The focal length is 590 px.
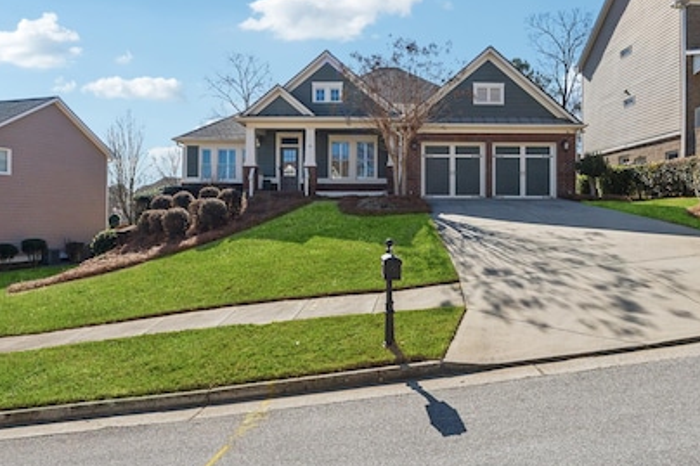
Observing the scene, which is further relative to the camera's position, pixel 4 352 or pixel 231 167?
pixel 231 167

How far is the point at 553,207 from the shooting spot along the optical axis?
60.8ft

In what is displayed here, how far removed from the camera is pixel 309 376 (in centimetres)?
650

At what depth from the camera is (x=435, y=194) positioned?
2215cm

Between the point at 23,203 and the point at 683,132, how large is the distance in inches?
1047

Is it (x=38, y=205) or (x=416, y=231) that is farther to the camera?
(x=38, y=205)

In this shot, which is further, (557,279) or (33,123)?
(33,123)

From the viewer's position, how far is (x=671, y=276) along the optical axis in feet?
30.0

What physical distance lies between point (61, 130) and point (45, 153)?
136cm

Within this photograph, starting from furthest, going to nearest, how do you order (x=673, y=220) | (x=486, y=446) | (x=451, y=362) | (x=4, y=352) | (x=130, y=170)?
1. (x=130, y=170)
2. (x=673, y=220)
3. (x=4, y=352)
4. (x=451, y=362)
5. (x=486, y=446)

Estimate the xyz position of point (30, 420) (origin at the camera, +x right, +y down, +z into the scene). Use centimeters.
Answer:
(-329, 192, 658)

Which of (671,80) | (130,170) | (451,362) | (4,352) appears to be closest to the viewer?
(451,362)

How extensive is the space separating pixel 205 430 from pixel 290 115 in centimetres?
1832

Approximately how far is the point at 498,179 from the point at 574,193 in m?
2.88

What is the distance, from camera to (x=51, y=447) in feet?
18.8

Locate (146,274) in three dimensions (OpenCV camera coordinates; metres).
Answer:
(-4.60, 0.92, 14.01)

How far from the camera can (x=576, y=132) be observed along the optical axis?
21521mm

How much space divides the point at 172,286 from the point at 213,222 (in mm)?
5506

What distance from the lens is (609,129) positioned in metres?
28.9

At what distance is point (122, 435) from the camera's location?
5796 mm

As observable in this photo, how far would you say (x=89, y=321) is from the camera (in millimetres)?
10544

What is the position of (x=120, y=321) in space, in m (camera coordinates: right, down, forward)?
(-3.80, 1.45, 10.35)

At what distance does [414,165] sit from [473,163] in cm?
224
